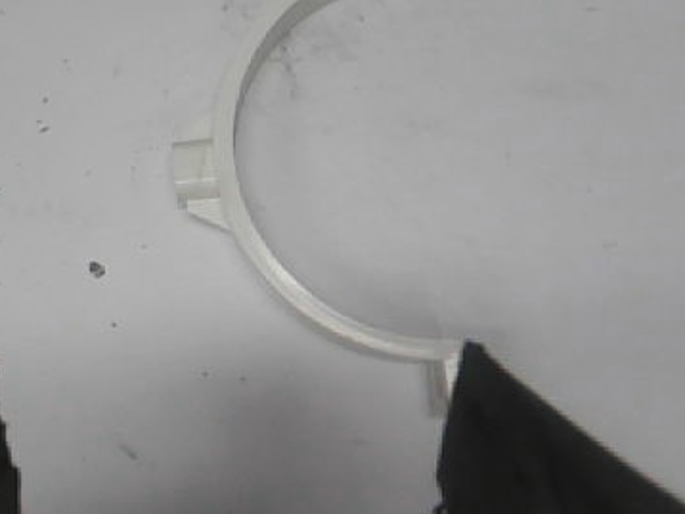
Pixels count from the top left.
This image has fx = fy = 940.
measured distance the spot at <402, 6> to the spot at <416, 29> (inches) = 0.3
depth at the spot at <508, 127> (inches) = 11.2
the spot at <309, 308> depth estimate (inches) = 10.6
